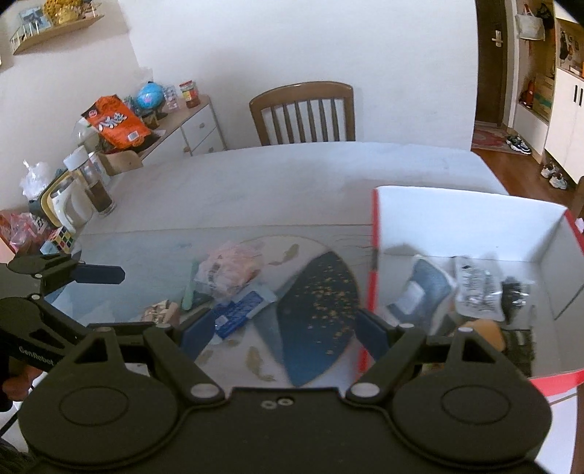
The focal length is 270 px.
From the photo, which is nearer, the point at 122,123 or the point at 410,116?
the point at 122,123

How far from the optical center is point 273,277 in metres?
0.372

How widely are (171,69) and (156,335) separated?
4.792 ft

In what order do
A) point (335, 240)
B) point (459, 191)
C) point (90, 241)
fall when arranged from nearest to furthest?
point (459, 191), point (335, 240), point (90, 241)

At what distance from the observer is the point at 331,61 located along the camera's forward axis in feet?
3.131

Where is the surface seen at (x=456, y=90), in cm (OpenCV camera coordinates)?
(77.2, -71.8, 89.5)

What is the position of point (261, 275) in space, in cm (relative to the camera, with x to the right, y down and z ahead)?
(-3.4, 3.7, 37.9)

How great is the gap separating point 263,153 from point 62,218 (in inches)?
22.35

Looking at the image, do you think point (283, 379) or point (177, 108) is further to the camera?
point (177, 108)

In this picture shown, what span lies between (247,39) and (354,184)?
96.5 cm

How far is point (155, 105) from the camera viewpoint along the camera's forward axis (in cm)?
111.3

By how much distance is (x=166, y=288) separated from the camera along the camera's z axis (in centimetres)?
39.6

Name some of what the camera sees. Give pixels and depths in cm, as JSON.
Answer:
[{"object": "round mat", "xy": [313, 313], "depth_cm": 32.1}, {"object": "sideboard", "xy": [182, 123], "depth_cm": 99.7}, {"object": "pink packet", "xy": [229, 269], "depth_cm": 33.9}, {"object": "wooden chair", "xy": [302, 93], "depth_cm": 103.4}, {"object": "cube puzzle", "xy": [63, 239], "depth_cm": 53.7}]

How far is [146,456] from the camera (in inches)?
1.31

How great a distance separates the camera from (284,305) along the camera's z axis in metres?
0.337

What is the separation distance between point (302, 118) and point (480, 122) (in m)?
2.407

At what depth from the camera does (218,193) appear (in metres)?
0.551

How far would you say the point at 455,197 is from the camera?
0.865ft
